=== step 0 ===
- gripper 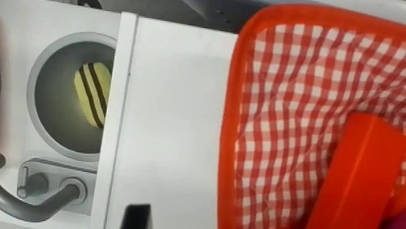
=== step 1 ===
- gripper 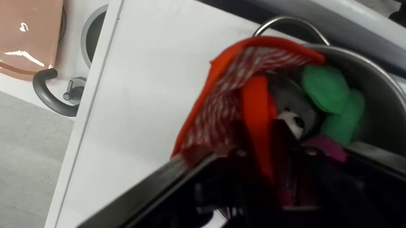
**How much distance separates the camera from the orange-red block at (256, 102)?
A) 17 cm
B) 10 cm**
A

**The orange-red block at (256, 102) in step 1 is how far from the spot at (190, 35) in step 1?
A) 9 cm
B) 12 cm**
A

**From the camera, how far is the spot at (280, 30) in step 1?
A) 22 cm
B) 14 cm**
A

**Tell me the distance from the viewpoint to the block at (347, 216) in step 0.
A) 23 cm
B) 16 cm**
A

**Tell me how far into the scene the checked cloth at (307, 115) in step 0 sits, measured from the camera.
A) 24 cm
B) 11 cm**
A

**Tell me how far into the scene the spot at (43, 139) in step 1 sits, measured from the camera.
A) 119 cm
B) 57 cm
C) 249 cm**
A

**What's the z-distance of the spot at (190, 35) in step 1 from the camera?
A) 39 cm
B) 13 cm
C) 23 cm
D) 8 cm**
C

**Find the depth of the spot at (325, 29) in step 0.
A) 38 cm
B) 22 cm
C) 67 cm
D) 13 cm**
B

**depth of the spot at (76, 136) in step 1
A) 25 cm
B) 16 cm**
A

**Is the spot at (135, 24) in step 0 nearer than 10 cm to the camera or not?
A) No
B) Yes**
A

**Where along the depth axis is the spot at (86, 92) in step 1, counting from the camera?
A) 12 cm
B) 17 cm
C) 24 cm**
C

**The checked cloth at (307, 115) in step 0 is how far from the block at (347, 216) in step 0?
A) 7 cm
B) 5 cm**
B

